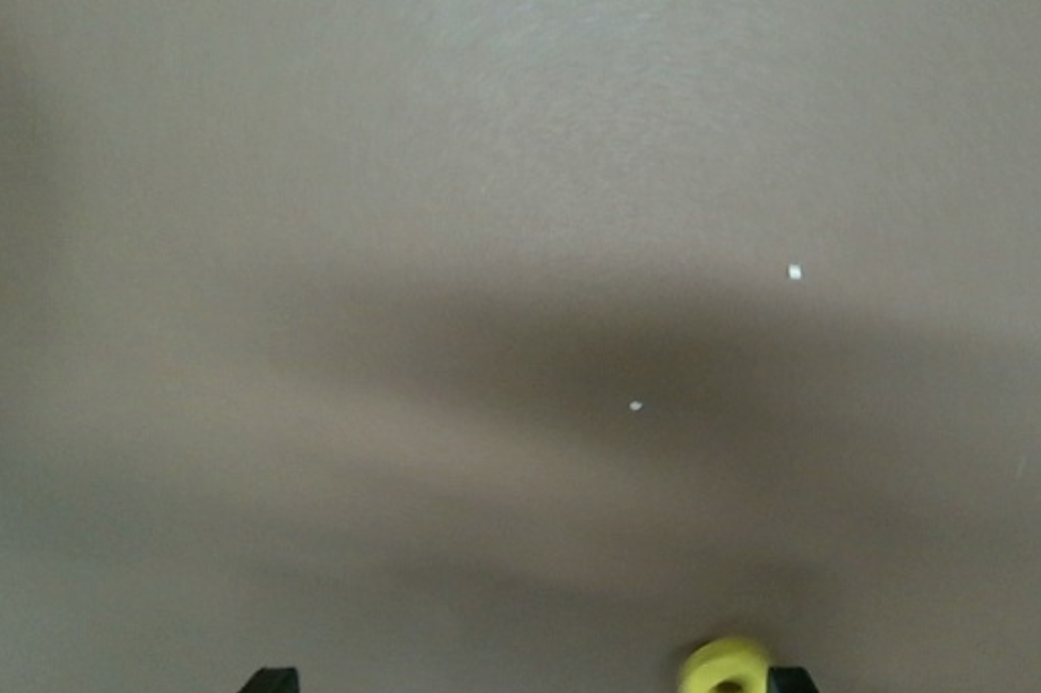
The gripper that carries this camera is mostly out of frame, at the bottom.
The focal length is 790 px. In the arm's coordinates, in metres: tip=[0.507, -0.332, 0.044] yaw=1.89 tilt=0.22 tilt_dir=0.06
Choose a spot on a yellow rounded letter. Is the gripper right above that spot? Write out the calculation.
Yellow rounded letter: at (724, 687)
Spot straight below the gripper: (556, 562)
Error right in the picture ≈ 0.047 m
Error up in the picture ≈ -0.038 m
Picture right, in the arm's axes = (cos(yaw), sin(yaw)) = (cos(1.89), sin(1.89)) = (-0.314, 0.949)
Picture up, in the arm's axes = (-sin(yaw), cos(yaw)) = (-0.949, -0.314)
Move = error right · picture right + error up · picture up = 0.047 · (-0.314, 0.949) + (-0.038) · (-0.949, -0.314) = (0.021, 0.057) m
Target = tip + move = (0.507, -0.332) + (0.021, 0.057) = (0.528, -0.275) m
Length of the move = √(0.021² + 0.057²) = 0.061 m
Lined up (within 0.02 m)? 0.061 ≥ 0.02, so no
